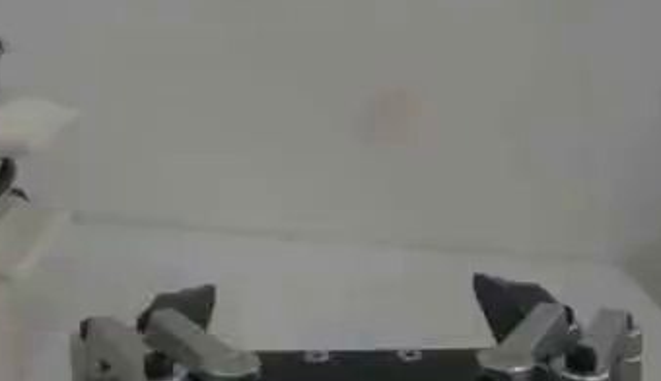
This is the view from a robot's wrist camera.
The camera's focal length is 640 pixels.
1. Along the viewing direction, how far away is pixel (x=236, y=28)? Give it in metres.
about 0.589 m
2. How far is pixel (x=74, y=166) away from pixel (x=368, y=323)? Give it in metres.
about 0.338 m
3. Of pixel (x=368, y=323) and pixel (x=74, y=166), which lies nearer to the camera?
pixel (x=368, y=323)
4. Estimate the camera's range to pixel (x=543, y=150). Give it in metres.
about 0.630 m
5. Estimate the distance that separates pixel (x=601, y=273) and pixel (x=119, y=267). Give it in metres.
about 0.470 m
